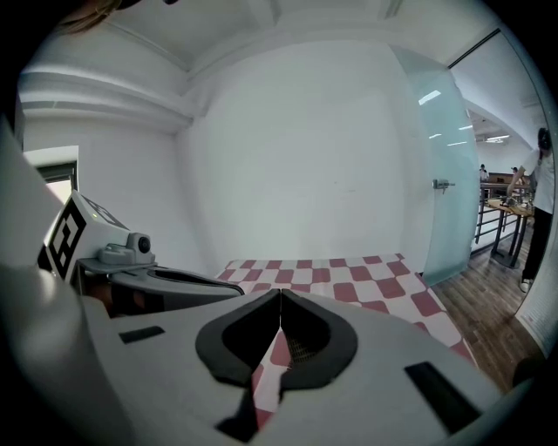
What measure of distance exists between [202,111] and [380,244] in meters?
2.098

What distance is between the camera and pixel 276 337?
0.821 feet

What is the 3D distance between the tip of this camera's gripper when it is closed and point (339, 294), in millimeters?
332

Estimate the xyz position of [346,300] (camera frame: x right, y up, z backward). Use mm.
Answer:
(181, -214, -312)

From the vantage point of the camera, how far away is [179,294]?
69mm

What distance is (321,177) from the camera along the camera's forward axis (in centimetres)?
95.2

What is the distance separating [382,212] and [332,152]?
2.034 feet

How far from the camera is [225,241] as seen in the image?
51.98 inches

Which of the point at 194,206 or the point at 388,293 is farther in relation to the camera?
the point at 194,206

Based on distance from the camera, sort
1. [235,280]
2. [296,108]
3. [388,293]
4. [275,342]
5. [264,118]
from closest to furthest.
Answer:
[275,342], [388,293], [235,280], [296,108], [264,118]

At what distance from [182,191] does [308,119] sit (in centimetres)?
143.9

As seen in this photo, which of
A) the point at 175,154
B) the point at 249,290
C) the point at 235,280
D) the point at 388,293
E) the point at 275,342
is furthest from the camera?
the point at 175,154

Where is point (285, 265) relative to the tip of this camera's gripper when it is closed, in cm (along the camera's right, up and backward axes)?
(2.7, -12.8, -45.2)

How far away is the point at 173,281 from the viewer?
0.269 feet

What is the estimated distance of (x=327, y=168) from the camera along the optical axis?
925 mm

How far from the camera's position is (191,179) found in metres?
1.215

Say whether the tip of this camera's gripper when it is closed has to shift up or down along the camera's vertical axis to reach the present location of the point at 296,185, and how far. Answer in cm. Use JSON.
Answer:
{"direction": "up", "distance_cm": 35.3}

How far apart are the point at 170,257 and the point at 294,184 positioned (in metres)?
1.367

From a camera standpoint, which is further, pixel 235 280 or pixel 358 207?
pixel 358 207

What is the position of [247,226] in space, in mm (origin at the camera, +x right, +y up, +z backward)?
(-315, -21, -1208)

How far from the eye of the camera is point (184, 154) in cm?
115.1

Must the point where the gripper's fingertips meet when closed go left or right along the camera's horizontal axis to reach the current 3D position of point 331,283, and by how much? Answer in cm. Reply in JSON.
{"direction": "right", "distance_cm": 17.4}

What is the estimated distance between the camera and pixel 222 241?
1.328 metres

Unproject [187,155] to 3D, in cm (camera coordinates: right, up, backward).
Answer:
(-99.5, 73.3, -114.4)

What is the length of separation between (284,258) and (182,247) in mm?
1085

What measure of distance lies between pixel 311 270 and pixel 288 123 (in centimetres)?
104.6

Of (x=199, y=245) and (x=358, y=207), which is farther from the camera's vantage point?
(x=199, y=245)
